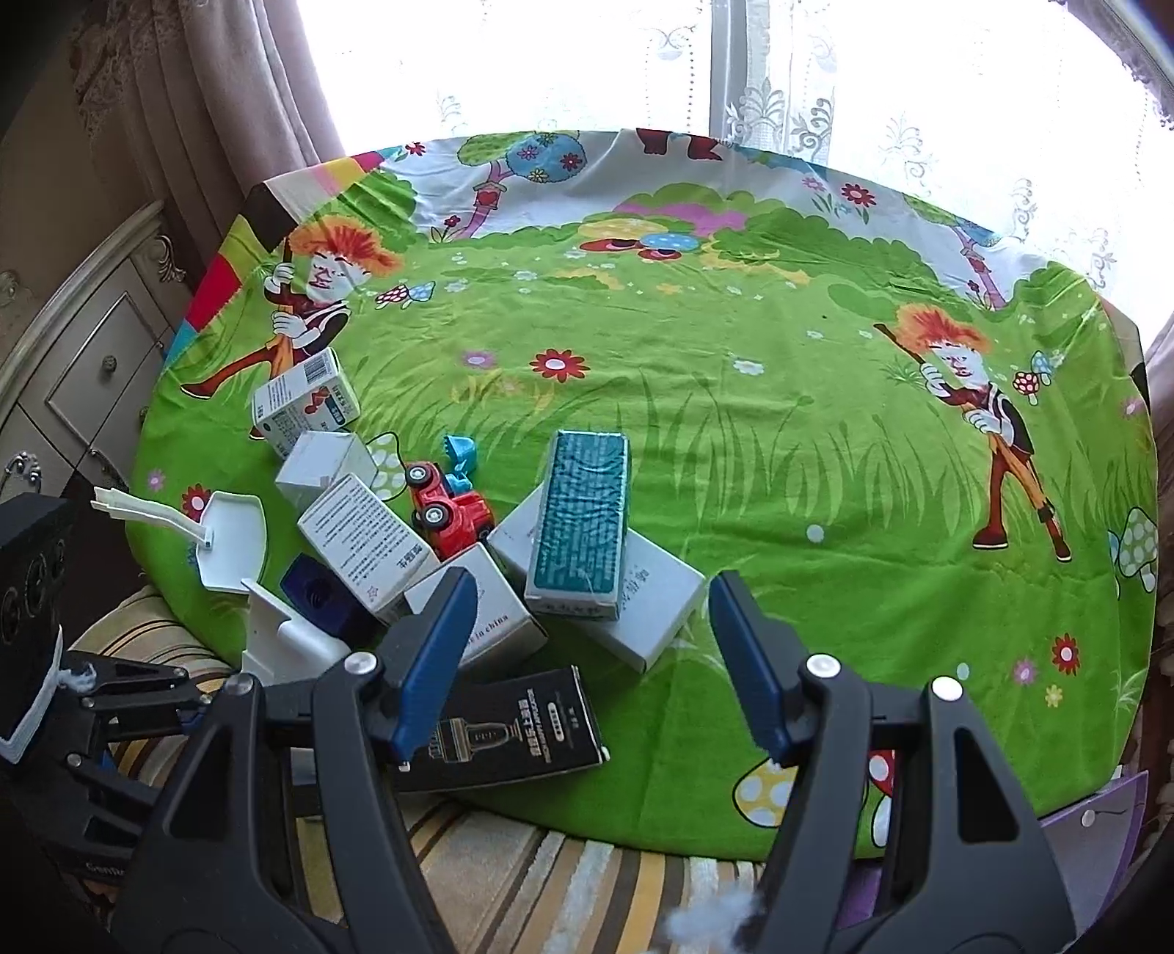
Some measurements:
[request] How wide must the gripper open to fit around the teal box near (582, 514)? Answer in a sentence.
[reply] The breadth of the teal box near (582, 514) is about 32 millimetres.
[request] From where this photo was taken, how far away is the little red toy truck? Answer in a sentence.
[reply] The camera depth at the little red toy truck is 197 millimetres.
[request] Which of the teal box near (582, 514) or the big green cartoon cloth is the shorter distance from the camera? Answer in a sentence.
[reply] Of the teal box near (582, 514) and the big green cartoon cloth, nearest the camera position is the teal box.
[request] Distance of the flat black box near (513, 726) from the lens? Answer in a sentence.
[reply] The flat black box near (513, 726) has a depth from the camera of 136 millimetres.
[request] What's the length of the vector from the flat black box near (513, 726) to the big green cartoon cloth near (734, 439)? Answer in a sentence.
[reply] The real-world distance between the flat black box near (513, 726) and the big green cartoon cloth is approximately 189 millimetres.
